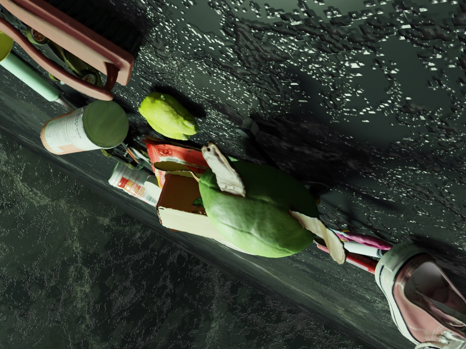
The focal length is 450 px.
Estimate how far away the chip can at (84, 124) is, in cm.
71.9
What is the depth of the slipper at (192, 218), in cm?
86.5
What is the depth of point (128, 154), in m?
0.80
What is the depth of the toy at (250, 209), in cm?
46.6
